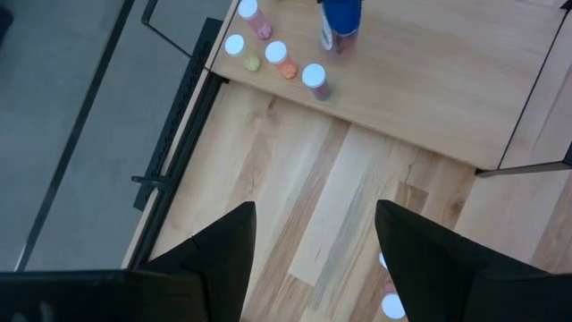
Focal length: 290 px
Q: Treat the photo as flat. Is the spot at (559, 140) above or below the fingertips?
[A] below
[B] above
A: B
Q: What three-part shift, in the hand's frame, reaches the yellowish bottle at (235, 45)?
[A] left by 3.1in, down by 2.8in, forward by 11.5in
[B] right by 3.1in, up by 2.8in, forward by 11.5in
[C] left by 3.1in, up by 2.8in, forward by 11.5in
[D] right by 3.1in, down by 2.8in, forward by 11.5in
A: C
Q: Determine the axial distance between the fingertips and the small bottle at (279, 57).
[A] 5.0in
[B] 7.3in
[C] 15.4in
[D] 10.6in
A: D
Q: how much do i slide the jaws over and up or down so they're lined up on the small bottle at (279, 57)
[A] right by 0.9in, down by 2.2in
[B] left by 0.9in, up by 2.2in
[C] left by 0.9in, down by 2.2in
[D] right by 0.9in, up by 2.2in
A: B
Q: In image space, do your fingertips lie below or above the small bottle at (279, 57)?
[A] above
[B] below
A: B
